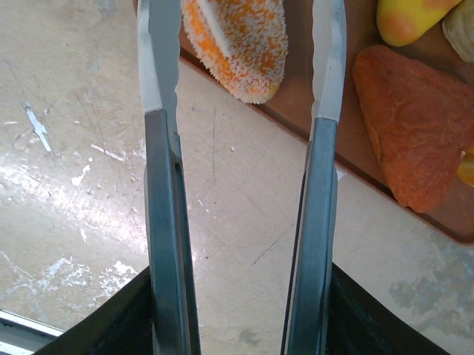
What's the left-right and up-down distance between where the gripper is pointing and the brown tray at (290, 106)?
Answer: Go 0.039 m right and 0.014 m up.
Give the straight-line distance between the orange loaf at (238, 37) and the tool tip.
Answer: Estimated at 0.138 m.
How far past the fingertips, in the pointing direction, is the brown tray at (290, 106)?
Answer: Estimated 0.163 m.
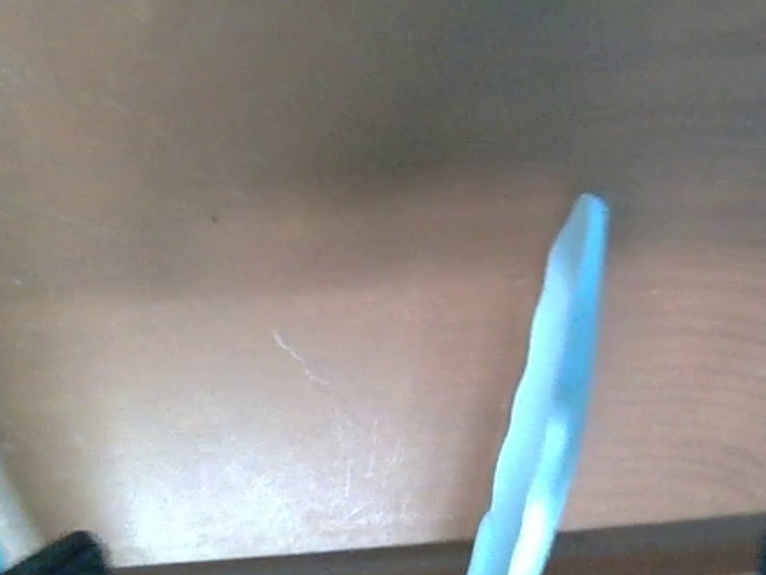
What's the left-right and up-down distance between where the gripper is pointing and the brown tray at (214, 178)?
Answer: Go 0.042 m left and 0.036 m up.
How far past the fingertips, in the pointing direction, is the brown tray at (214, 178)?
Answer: Estimated 0.063 m.
